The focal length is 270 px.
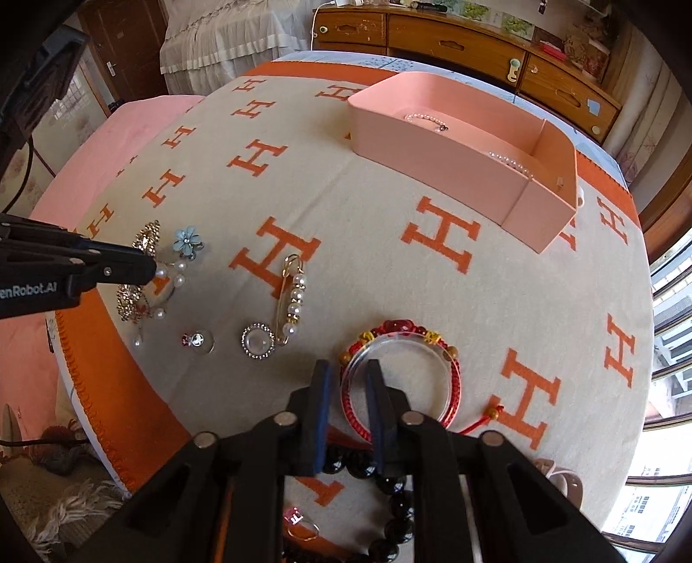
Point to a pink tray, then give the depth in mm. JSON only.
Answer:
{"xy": [432, 160], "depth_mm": 154}

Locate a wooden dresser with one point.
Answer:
(454, 39)

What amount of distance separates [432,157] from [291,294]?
0.127 m

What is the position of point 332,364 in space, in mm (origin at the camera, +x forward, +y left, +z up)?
(131, 8, -34)

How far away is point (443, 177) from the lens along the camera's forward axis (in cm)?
16.1

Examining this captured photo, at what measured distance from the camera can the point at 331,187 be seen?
0.586 feet

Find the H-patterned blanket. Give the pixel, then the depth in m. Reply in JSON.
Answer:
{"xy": [381, 259], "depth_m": 0.153}

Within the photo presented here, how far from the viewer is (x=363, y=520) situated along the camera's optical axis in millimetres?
97

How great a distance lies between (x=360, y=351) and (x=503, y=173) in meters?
0.132

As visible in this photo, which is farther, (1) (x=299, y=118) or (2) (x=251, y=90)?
(2) (x=251, y=90)

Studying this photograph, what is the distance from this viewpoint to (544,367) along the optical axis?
0.120 metres

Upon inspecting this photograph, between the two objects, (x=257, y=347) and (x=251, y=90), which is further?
(x=251, y=90)

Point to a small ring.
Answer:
[199,340]

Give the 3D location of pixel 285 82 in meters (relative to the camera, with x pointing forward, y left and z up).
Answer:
(0.280, 0.089, 0.311)

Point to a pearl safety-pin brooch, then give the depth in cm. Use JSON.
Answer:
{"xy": [289, 298], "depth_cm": 14.3}

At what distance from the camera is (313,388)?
0.308 feet

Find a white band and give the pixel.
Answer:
[562, 481]

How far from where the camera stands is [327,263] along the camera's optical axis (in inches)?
6.05

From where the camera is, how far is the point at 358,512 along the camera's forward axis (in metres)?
0.100

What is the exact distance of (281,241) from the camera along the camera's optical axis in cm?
16.2

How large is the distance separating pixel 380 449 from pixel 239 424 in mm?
87

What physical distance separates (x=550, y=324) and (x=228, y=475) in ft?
0.595

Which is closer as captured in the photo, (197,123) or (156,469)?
(156,469)
